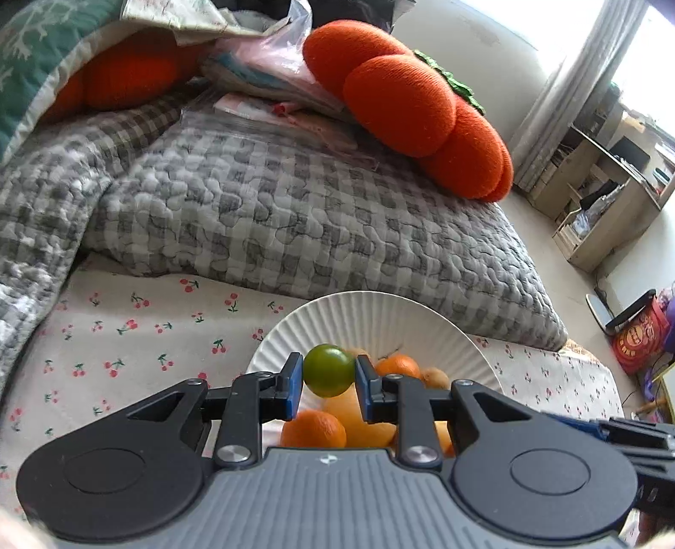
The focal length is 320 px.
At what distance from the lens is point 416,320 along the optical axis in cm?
26.5

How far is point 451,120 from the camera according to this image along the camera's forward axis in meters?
0.308

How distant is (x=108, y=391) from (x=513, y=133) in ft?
8.165

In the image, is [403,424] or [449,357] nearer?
[403,424]

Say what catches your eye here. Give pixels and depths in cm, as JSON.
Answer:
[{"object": "white ribbed plate", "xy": [380, 317], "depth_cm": 25.7}, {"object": "orange pumpkin cushion", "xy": [406, 104], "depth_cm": 29.1}, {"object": "grey checked quilt", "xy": [295, 210], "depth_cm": 26.9}, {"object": "small green fruit", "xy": [328, 370], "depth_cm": 14.2}]

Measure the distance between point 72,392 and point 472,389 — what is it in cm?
24.9

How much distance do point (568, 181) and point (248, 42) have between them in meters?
2.326

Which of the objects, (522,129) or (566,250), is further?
(522,129)

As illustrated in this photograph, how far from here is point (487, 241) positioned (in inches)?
13.68

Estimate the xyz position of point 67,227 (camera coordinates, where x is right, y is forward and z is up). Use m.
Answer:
(-0.222, 0.189, 0.042)

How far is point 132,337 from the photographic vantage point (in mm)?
206

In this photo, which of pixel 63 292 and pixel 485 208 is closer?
pixel 63 292

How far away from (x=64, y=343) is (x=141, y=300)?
81 mm

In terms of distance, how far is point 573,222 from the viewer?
1.573 metres

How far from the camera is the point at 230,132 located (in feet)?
1.033

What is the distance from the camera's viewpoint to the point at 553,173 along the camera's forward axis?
5.821ft

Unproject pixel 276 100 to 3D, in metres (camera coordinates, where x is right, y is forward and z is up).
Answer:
(-0.084, 0.391, 0.244)

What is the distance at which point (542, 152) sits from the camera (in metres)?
1.763
